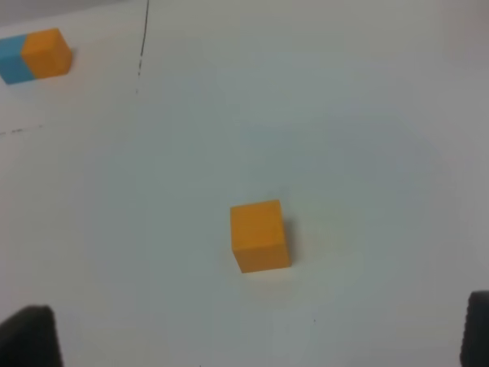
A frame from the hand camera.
Along the gripper's axis, how far is the orange block at <259, 244> ahead of the jaws? 185 mm.
How far left or right should I steer the arm to line up with the orange block at <259, 244>? Right by 10 mm.
